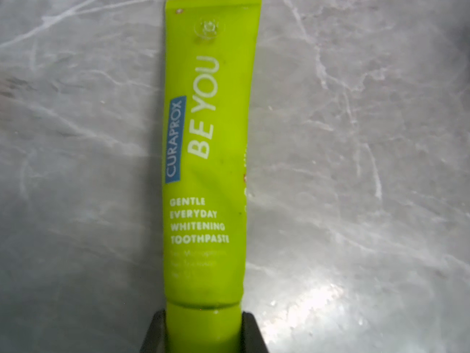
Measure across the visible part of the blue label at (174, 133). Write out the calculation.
Real size ~ 3.2 cm
Edge pixels: (171, 182), (177, 97)
Size in the image = sqrt((177 - 171)**2 + (182 - 97)**2) = 85 px
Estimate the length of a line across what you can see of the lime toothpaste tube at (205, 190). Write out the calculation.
Real size ~ 3.2 cm
Edge pixels: (162, 189), (245, 191)
Size in the image = sqrt((245 - 162)**2 + (191 - 189)**2) = 83 px
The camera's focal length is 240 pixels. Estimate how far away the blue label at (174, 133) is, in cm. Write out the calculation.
Depth = focal length * real size / size in the image = 240 * 3.2 / 85 = 9.0 cm
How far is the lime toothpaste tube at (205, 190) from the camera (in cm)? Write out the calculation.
Depth = focal length * real size / size in the image = 240 * 3.2 / 83 = 9.3 cm
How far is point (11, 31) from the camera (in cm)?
10.9
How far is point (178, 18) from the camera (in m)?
0.107
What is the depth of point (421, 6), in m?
0.143
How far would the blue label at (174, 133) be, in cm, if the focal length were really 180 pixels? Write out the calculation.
Depth = focal length * real size / size in the image = 180 * 3.2 / 85 = 6.8 cm
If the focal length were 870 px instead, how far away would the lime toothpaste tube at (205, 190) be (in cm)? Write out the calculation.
Depth = focal length * real size / size in the image = 870 * 3.2 / 83 = 33.5 cm
